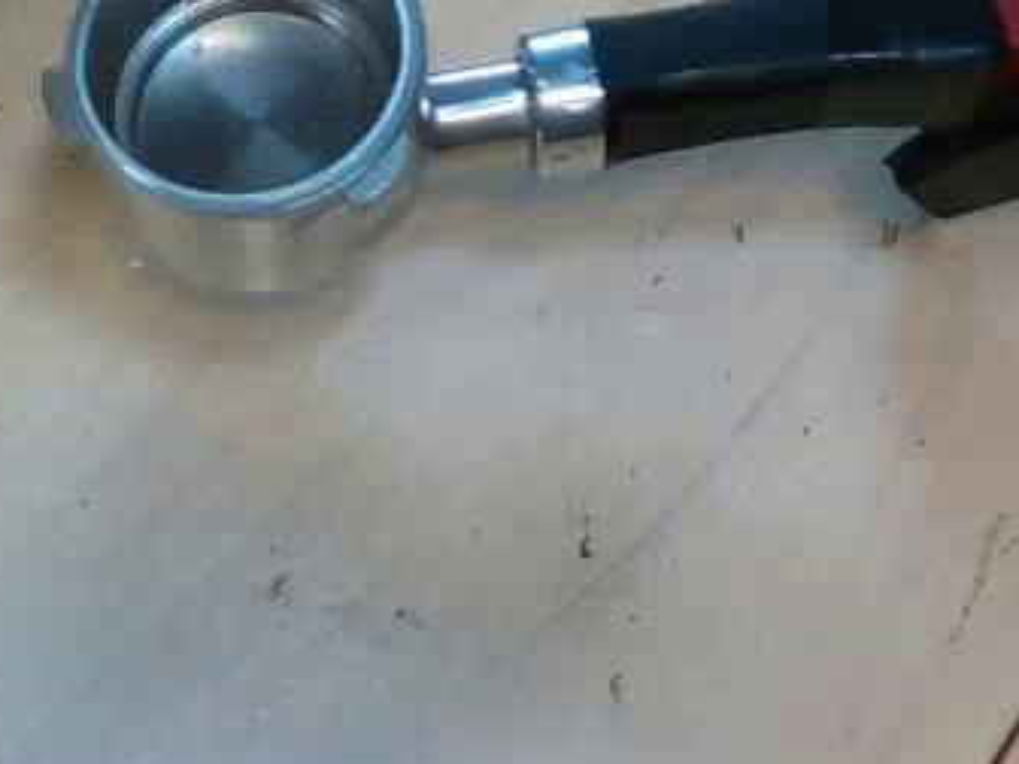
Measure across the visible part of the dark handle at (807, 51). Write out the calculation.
True size ≈ 6.9 cm
Endpoints: (603, 81), (999, 24)
Size in the image = √((999 - 603)² + (81 - 24)²) = 400 px
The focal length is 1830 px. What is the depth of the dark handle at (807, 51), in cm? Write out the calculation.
Depth = focal length · true size / size in the image = 1830 · 6.9 / 400 = 31.6 cm
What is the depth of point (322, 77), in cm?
33.3
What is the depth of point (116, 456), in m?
0.332
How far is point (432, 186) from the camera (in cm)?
36.5
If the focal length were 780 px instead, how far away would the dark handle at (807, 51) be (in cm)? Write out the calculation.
Depth = focal length · true size / size in the image = 780 · 6.9 / 400 = 13.5 cm
